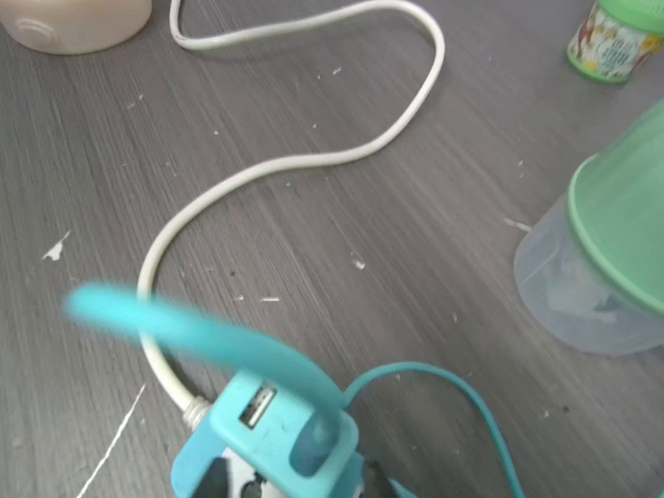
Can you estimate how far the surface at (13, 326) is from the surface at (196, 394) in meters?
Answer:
roughly 0.10 m
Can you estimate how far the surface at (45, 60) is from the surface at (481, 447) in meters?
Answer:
roughly 0.39 m
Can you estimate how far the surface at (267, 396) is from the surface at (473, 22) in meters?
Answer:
roughly 0.40 m
